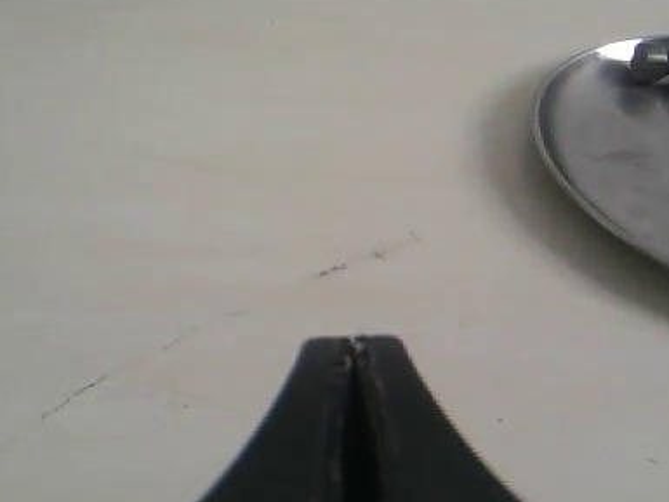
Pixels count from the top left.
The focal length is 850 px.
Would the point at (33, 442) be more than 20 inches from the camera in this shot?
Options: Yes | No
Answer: No
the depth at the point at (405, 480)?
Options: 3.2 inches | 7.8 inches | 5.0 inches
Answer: 3.2 inches
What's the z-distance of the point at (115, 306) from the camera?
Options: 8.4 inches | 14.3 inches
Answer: 14.3 inches
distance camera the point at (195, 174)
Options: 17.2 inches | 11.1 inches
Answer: 17.2 inches
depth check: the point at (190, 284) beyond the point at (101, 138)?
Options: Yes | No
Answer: No
